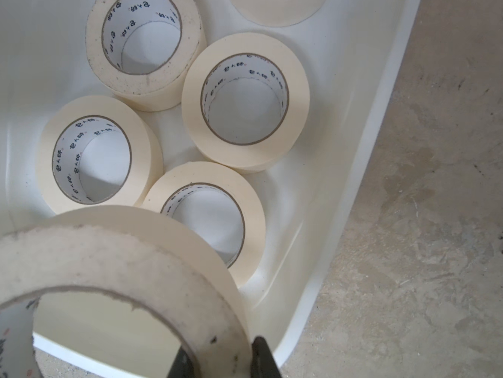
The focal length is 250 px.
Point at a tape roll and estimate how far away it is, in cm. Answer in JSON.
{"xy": [130, 5], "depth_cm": 25.7}
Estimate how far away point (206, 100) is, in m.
0.249
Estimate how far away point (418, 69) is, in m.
0.257
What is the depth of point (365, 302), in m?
0.250
